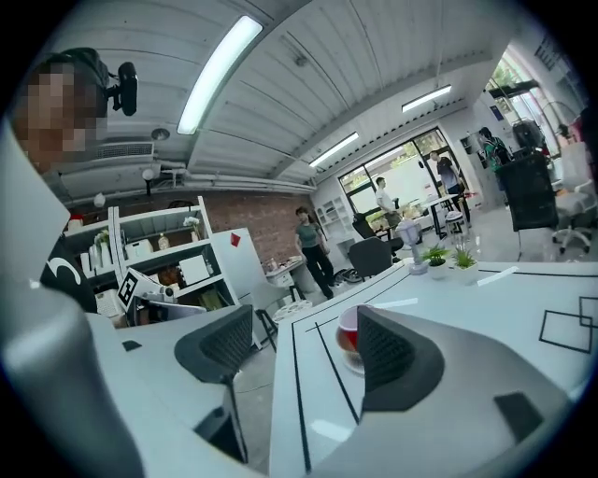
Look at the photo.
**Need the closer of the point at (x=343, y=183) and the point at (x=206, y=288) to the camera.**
the point at (x=206, y=288)

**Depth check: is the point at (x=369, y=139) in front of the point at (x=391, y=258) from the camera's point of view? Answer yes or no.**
no

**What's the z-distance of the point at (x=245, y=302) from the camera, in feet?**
5.3 feet

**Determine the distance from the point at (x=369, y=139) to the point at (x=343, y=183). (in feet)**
5.3 feet

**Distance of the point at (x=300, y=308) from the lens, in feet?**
4.2 feet

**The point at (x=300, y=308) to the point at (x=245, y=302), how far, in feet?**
2.5 feet

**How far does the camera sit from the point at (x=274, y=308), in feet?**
6.2 feet

